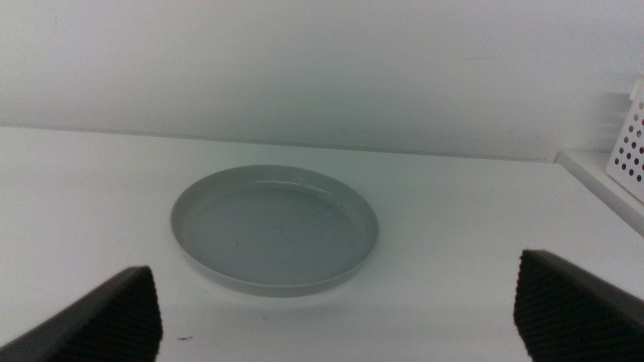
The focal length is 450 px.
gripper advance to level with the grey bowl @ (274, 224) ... 29 centimetres
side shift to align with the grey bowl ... 5 centimetres to the left
